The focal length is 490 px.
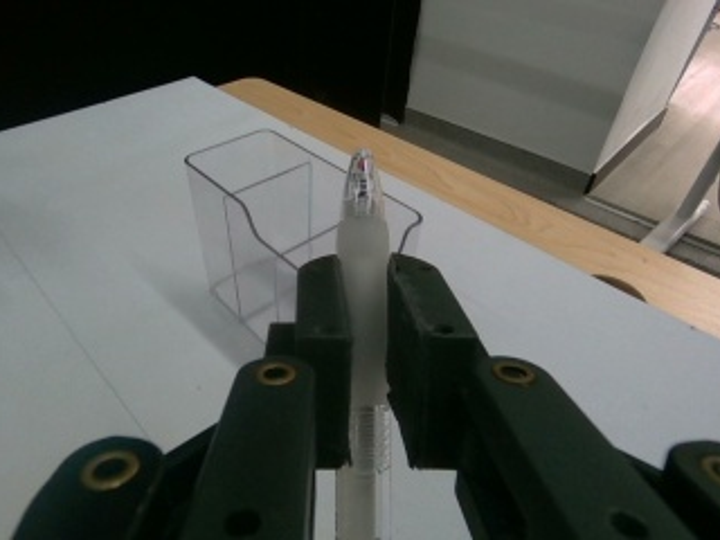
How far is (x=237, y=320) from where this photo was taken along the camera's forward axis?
1.017 feet

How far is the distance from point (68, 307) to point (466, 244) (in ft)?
0.949

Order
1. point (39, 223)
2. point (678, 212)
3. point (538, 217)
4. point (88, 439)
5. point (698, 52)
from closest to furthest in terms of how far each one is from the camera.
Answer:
point (88, 439), point (39, 223), point (538, 217), point (678, 212), point (698, 52)

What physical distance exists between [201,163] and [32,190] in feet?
0.793

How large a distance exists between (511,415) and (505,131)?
1847mm

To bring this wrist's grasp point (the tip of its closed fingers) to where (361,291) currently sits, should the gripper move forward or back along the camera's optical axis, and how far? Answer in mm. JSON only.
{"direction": "back", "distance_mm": 18}

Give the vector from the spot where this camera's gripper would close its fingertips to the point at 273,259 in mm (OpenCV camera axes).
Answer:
(-42, -13, 122)

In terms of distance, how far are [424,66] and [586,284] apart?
66.37 inches

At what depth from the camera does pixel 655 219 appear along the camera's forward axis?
1.596 metres

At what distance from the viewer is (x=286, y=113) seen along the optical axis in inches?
23.19

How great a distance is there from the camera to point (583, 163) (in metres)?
1.645

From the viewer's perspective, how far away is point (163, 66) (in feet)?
3.333

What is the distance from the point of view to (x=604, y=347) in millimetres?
314

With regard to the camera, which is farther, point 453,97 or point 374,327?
point 453,97

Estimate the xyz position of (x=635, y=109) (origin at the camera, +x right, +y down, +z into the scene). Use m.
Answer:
(0.900, -0.529, 1.675)

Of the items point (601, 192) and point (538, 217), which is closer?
point (538, 217)

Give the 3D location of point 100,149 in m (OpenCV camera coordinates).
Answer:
(-0.258, -0.120, 0.463)

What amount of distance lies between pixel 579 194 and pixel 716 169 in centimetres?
36.0

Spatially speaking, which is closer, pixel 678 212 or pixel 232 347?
pixel 232 347

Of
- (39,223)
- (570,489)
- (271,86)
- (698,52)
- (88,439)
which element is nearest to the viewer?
(570,489)

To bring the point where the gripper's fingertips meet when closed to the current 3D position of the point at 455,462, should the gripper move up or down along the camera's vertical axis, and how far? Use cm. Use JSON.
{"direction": "down", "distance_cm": 2.2}

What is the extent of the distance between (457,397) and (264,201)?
21.4cm

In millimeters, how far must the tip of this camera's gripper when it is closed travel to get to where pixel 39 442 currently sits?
222

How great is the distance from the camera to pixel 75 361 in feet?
0.908

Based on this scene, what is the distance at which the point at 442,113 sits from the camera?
6.249 ft

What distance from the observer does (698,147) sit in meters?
1.991

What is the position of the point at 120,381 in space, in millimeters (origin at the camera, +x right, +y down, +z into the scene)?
(-137, 64, 269)
